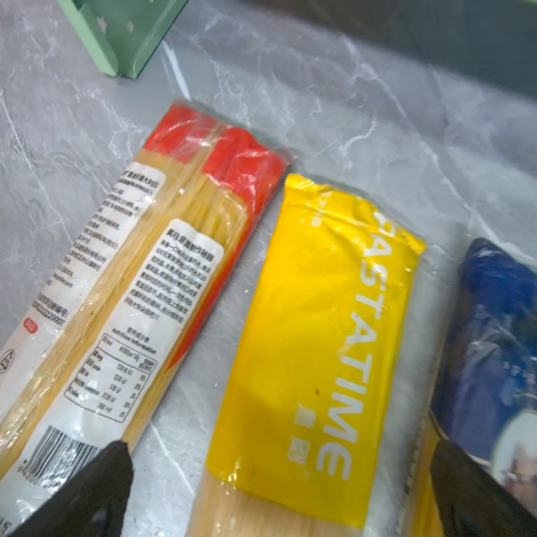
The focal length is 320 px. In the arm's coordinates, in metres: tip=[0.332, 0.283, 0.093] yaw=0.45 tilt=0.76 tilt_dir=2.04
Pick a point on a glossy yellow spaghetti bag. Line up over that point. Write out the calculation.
Glossy yellow spaghetti bag: pixel (282, 502)
Where the gripper would land: (284, 431)
Error right in the picture: about -0.001 m
Error up in the picture: about -0.025 m
Picture right, in the arm's axes = (cos(yaw), sin(yaw)) = (cos(0.45), sin(0.45)) = (0.900, 0.435)
Picture up, in the arm's axes = (-sin(yaw), cos(yaw)) = (-0.435, 0.900)
Move = error right * picture right + error up * picture up = -0.001 * (0.900, 0.435) + (-0.025) * (-0.435, 0.900) = (0.010, -0.023) m
New position = tip + move = (0.332, 0.283) + (0.010, -0.023) = (0.342, 0.260) m
Distance to move = sqrt(0.010^2 + (-0.023)^2) = 0.025 m
Lined up before the move (within 0.02 m)? 0.025 >= 0.02, so no
